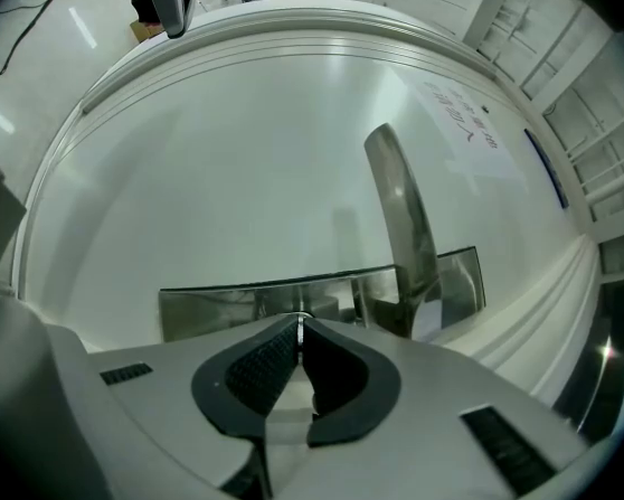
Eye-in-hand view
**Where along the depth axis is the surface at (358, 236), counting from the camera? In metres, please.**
0.152

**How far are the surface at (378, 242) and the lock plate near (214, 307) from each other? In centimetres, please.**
15.8

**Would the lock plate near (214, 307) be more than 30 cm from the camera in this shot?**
no

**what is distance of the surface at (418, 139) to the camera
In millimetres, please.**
181

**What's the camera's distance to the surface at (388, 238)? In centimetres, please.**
15.3

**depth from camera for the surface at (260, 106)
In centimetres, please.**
18.0

